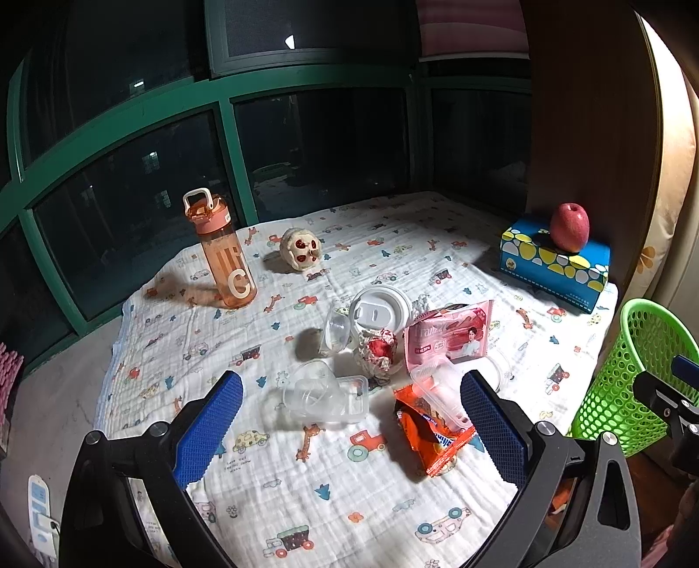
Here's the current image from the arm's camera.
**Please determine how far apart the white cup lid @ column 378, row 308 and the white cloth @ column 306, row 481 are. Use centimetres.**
24.1 centimetres

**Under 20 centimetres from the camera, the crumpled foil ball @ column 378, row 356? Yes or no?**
No

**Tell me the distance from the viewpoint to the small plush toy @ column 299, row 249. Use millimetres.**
533 millimetres

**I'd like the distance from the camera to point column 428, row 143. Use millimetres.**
821 millimetres

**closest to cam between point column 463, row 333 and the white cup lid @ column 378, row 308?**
Point column 463, row 333

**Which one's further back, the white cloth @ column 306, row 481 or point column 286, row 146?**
Point column 286, row 146

